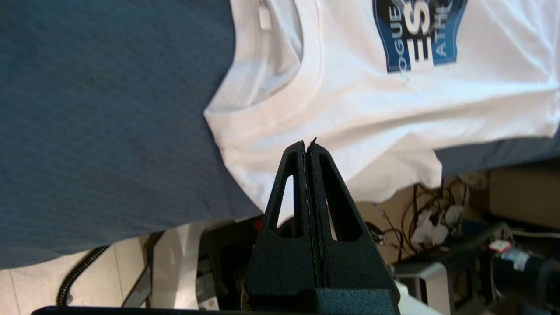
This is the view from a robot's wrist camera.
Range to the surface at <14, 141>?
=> Approximately 6.6 in.
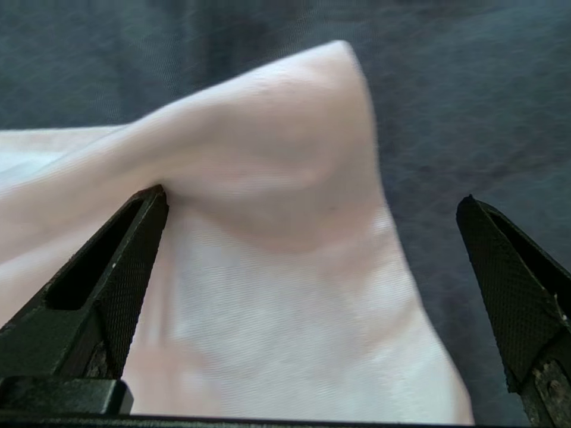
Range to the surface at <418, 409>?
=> Approximately 4.9 in.
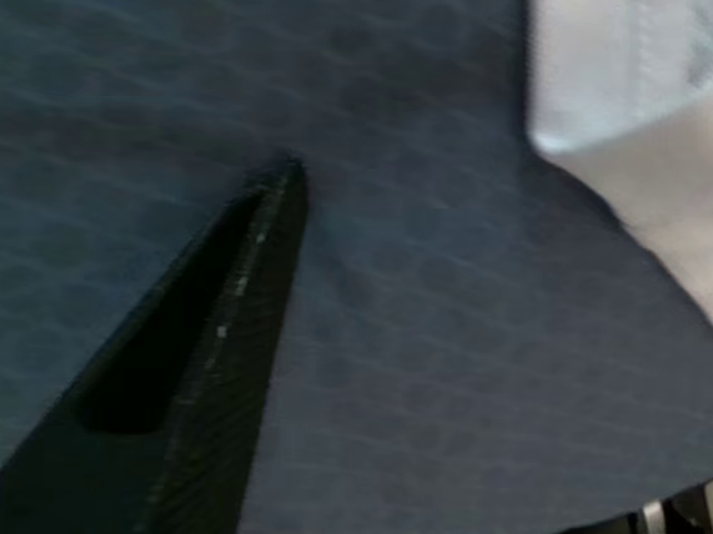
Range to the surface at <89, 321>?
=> Approximately 4.4 in.
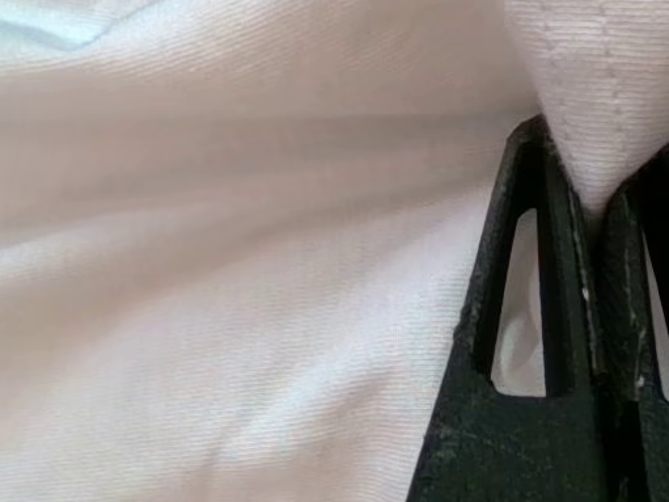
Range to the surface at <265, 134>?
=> Approximately 5.0 in.
